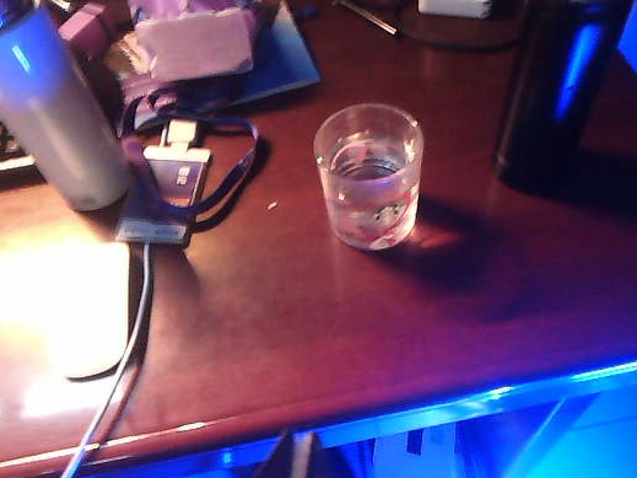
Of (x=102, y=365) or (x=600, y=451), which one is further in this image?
(x=600, y=451)

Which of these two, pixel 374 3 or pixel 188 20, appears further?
pixel 374 3

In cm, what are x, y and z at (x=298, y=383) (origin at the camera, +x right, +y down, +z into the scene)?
(-1.3, 10.1, 39.4)

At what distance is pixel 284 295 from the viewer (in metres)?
0.433

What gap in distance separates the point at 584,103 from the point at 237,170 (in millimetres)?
286

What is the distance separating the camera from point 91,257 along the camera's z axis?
46.2 cm

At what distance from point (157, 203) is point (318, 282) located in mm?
156

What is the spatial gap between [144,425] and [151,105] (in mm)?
302

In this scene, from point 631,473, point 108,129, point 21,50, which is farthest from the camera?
point 631,473

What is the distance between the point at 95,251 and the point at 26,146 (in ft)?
0.309

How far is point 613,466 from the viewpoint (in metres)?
1.080

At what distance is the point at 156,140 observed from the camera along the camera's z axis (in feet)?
1.768

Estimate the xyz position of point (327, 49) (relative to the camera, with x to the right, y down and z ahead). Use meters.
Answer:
(0.009, -0.204, 0.595)

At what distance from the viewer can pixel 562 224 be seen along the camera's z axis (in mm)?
444

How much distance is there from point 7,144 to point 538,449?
29.73 inches

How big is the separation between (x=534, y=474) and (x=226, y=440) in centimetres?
91.2

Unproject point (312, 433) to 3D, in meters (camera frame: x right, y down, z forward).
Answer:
(-0.004, 0.131, 0.384)

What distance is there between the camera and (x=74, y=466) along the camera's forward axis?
0.378m

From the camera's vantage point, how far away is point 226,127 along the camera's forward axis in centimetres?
54.1

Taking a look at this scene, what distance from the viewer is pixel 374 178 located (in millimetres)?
410

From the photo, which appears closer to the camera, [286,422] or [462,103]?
[286,422]

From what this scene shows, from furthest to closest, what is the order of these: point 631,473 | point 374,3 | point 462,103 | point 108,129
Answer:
point 631,473 > point 374,3 > point 462,103 > point 108,129

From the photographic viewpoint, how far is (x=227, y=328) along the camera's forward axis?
0.423m
